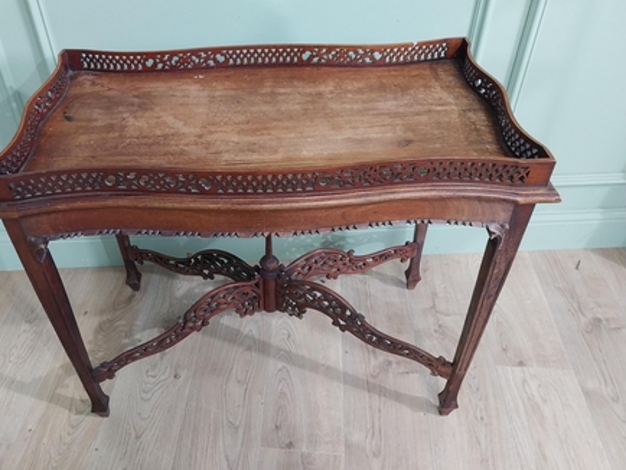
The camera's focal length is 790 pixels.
For the spot at [12, 365] versus the tapered leg @ [485, 297], closer to the camera is the tapered leg @ [485, 297].
Of the pair the wooden table top @ [267, 121] and the spot at [470, 401], the one farther out is the spot at [470, 401].
Straight-line distance, the wooden table top @ [267, 121] to the spot at [470, 401]: 71 cm.
Going straight from the tapered leg @ [485, 297] to the spot at [189, 82] covers 64 cm.
The camera sees the spot at [58, 391] at a depth of 164 cm.
distance from the spot at [12, 365] to the spot at [58, 391] is roughly 14 cm
Relative to the camera, the spot at [189, 82] sits at a depth of 143 cm.
